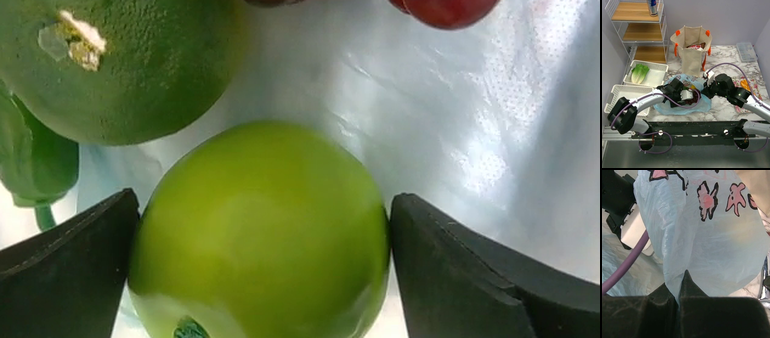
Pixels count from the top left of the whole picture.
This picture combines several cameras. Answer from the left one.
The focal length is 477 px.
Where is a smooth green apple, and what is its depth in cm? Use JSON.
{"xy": [259, 256], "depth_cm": 11.3}
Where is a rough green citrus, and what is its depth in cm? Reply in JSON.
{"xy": [91, 0], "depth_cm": 10.9}
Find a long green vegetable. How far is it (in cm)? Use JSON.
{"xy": [11, 127], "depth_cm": 16.5}
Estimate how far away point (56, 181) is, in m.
0.18
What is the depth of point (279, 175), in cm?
12.2
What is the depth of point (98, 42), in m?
0.11
